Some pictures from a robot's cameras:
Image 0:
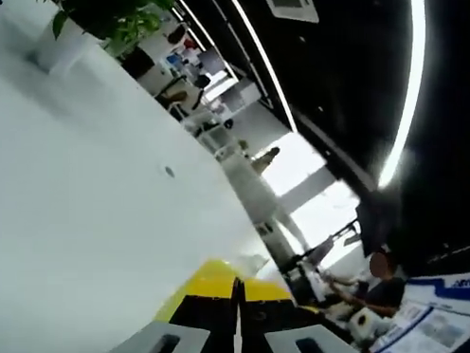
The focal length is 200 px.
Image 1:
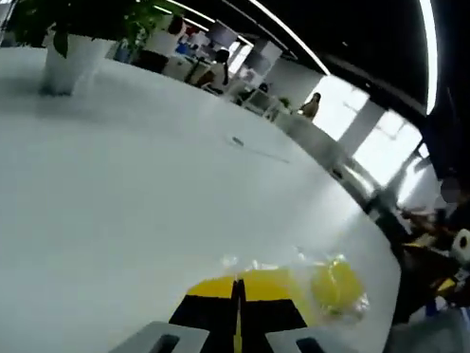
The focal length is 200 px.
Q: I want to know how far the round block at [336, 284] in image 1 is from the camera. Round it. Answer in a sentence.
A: Relative to the camera, the round block at [336, 284] in image 1 sits at a depth of 0.2 m.
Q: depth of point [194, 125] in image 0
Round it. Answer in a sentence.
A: Point [194, 125] in image 0 lies at roughly 2.9 m from the camera.
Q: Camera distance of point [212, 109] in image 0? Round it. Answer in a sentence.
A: Point [212, 109] in image 0 has a depth from the camera of 3.7 m.
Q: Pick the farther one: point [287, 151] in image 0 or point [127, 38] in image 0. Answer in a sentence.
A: Seen from the camera, of point [287, 151] in image 0 and point [127, 38] in image 0 the further one is point [287, 151] in image 0.
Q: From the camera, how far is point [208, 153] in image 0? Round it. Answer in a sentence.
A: Point [208, 153] in image 0 is at a depth of 1.3 m.
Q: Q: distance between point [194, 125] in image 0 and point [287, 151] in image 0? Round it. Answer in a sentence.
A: distance from point [194, 125] in image 0 to point [287, 151] in image 0 is roughly 3.6 m
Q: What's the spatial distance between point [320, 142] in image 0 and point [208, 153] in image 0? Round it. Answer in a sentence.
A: The real-world distance between point [320, 142] in image 0 and point [208, 153] in image 0 is approximately 4.5 m.
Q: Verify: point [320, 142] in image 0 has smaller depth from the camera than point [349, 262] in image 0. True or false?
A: false
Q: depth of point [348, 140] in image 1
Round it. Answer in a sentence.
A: The camera sees point [348, 140] in image 1 at a depth of 4.4 m.
